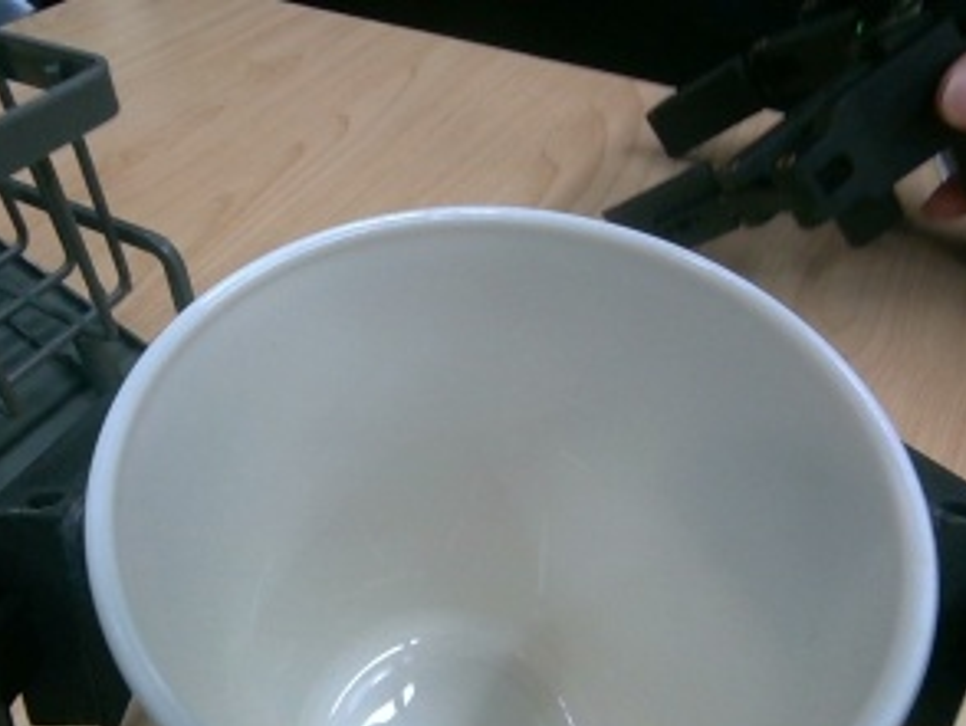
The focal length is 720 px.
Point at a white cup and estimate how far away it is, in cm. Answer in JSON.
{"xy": [507, 537], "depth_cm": 10.7}
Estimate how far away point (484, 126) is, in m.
0.330
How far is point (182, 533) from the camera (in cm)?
7.5
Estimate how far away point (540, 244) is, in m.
0.082
